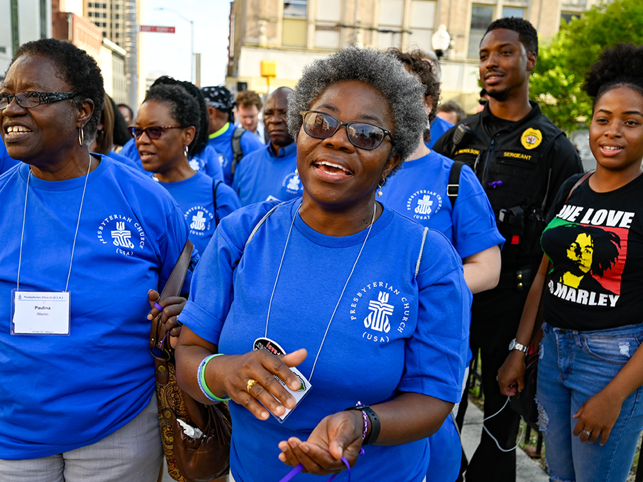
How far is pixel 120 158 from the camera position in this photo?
3009mm

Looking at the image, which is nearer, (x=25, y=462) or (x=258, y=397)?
(x=258, y=397)

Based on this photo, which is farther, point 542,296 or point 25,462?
point 542,296

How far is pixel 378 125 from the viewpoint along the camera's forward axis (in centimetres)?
164

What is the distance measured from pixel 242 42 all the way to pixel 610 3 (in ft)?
59.5

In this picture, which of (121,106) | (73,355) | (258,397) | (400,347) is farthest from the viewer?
(121,106)

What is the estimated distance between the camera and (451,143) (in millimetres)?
3753

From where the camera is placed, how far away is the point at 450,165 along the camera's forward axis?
8.87 feet

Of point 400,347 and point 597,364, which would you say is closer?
point 400,347

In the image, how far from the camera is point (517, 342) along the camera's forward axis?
2.84 metres

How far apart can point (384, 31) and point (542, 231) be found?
30.7 metres

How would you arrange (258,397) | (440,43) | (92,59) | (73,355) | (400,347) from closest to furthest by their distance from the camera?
(258,397), (400,347), (73,355), (92,59), (440,43)

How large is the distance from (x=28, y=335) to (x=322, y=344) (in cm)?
110

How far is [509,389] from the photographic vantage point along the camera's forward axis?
2.85 m

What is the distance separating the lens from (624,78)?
2.61 meters

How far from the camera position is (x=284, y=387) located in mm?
1362

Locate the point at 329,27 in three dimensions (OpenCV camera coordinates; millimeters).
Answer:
(399, -11488, 31176)

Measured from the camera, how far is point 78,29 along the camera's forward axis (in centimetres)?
5077

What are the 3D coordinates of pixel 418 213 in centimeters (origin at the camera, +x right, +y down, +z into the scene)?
(44, -12, 263)

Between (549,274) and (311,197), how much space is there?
58.8 inches

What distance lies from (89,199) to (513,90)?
8.37ft

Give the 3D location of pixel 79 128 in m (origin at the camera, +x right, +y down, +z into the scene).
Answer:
(-0.95, -0.44, 2.24)

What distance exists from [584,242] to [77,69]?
7.08ft
